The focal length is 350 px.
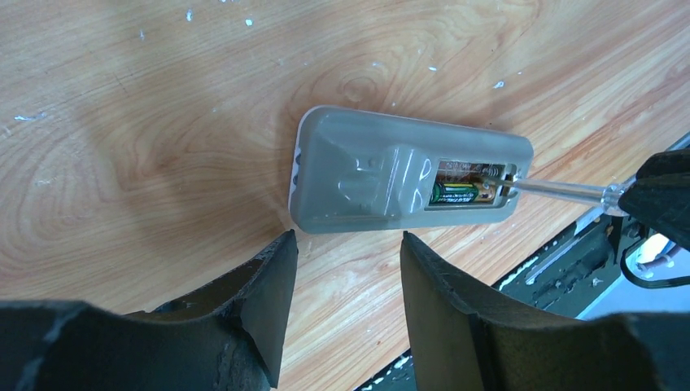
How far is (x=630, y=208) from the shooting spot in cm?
11.9

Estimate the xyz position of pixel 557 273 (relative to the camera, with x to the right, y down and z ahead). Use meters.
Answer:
(0.174, 0.063, 0.294)

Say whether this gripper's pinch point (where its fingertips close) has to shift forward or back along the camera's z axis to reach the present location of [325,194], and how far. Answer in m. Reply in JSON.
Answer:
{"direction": "back", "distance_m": 0.018}

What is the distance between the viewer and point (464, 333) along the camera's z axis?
0.226 ft

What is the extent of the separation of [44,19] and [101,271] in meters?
0.078

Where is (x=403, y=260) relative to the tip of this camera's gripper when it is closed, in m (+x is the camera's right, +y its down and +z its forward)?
(0.022, 0.007, -0.008)

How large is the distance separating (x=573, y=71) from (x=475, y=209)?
0.113m

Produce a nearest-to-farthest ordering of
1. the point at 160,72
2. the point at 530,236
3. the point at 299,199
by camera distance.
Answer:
the point at 160,72, the point at 299,199, the point at 530,236

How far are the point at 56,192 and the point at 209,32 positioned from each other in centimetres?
6.8

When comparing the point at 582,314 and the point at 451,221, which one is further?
the point at 582,314

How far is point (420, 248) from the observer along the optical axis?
12.2 cm

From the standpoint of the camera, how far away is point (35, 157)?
10.0 centimetres

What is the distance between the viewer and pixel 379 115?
5.26 inches

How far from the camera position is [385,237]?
18.0 centimetres

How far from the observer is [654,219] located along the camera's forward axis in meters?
0.114

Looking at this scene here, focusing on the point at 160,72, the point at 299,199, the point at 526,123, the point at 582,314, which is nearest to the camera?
the point at 160,72

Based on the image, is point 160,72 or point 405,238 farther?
point 405,238

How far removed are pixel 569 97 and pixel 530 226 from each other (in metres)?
0.088

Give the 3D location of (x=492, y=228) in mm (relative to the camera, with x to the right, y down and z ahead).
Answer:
(90, 19, 223)

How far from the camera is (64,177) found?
106mm

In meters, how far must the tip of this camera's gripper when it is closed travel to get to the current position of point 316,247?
0.019

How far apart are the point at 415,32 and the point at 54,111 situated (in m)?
0.129

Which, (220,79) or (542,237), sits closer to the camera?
(220,79)

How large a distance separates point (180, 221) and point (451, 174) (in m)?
0.115

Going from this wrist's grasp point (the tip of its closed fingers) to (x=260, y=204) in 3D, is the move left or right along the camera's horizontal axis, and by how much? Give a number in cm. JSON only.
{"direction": "left", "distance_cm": 3.5}

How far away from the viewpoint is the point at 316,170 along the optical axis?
126mm

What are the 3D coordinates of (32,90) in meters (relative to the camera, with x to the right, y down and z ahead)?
(-0.087, -0.030, 0.095)
